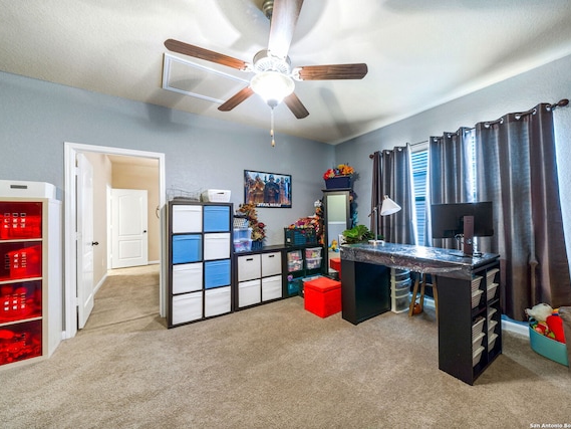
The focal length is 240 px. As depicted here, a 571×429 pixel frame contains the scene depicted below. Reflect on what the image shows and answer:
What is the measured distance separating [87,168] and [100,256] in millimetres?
2107

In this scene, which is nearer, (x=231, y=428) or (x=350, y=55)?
(x=231, y=428)

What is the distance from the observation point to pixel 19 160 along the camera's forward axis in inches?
96.6

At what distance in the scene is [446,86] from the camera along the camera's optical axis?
256 cm

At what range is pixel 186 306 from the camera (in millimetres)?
2824

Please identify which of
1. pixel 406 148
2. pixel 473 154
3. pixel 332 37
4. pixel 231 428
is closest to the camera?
pixel 231 428

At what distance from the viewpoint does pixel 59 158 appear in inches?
103

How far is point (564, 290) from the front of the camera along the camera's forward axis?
1.99 metres

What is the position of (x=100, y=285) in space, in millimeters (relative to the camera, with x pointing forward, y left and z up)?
(4441, 3321, -1287)

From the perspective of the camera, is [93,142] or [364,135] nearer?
[93,142]

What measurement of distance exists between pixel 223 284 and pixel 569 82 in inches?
159

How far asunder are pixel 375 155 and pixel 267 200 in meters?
1.85

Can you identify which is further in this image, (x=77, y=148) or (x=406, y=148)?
(x=406, y=148)

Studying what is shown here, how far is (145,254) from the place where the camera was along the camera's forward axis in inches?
247

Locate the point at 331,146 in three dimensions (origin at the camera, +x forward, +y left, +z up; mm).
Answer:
(4627, -926, 1346)

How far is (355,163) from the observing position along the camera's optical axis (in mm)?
4159

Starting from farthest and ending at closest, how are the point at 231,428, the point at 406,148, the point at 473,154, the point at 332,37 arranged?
1. the point at 406,148
2. the point at 473,154
3. the point at 332,37
4. the point at 231,428

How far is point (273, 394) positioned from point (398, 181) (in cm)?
294

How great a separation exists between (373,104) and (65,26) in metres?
3.01

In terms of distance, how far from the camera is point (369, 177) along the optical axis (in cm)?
393

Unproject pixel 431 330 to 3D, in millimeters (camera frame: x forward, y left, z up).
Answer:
(2433, -1542, -1215)

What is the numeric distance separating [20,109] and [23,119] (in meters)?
0.10

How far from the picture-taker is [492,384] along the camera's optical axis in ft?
5.34
